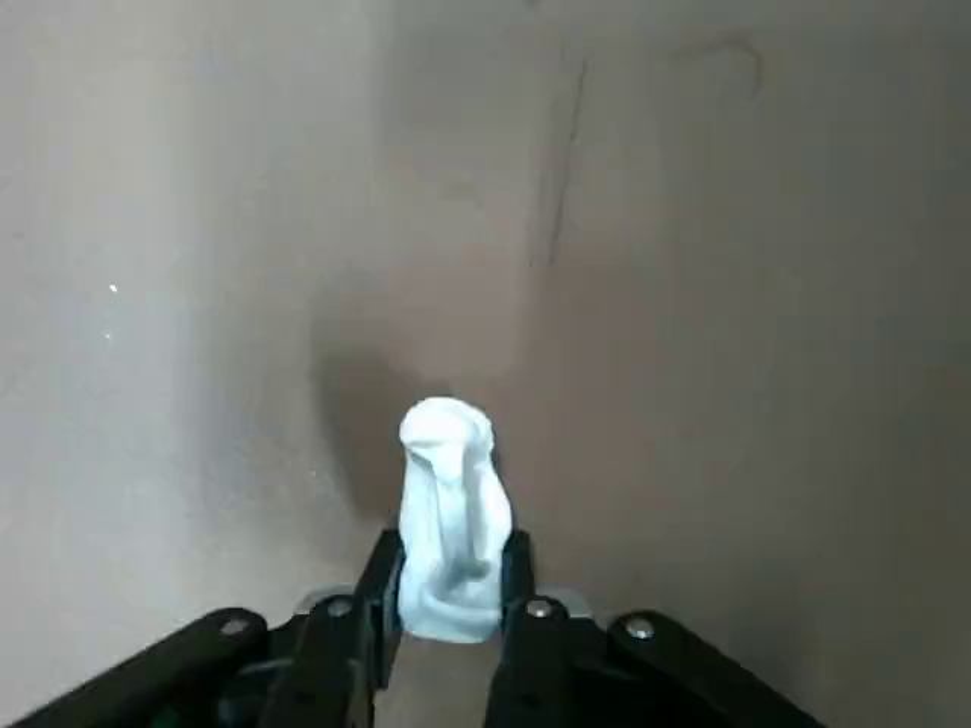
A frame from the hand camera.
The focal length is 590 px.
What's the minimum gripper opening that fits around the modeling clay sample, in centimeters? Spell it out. Three centimetres.
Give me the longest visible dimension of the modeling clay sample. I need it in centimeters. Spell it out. Six centimetres.
